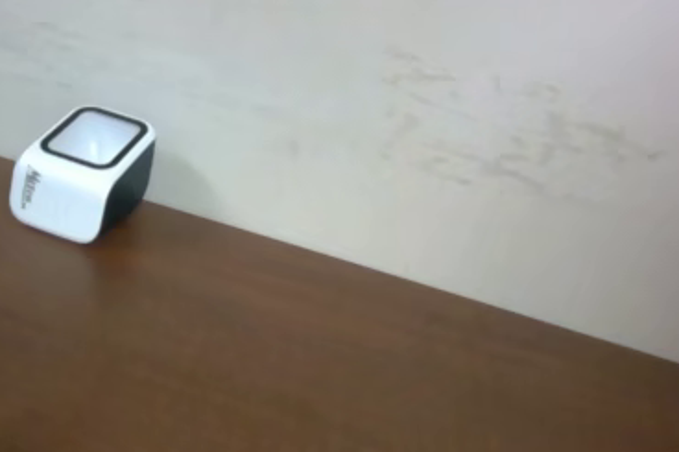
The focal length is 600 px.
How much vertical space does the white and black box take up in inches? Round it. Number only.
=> 3
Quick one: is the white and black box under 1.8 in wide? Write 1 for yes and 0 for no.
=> 0
